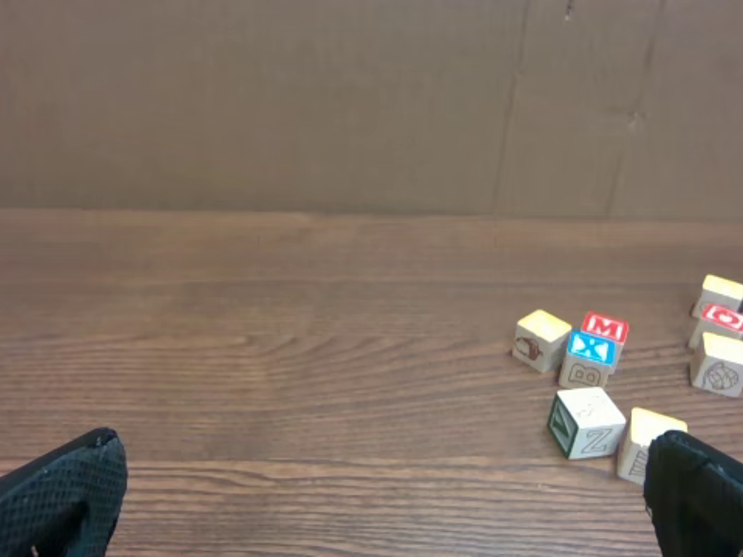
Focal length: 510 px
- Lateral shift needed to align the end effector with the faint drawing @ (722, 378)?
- Estimate: 24 centimetres to the right.
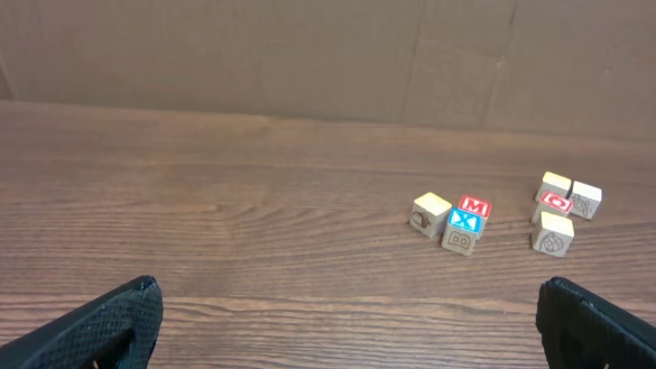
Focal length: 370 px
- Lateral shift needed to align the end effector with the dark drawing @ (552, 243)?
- Estimate: 21 centimetres to the right.
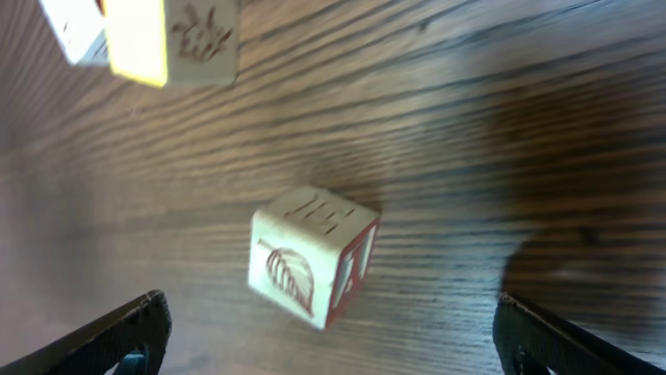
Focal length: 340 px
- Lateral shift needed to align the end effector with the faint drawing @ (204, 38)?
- Estimate: 4 centimetres to the left.
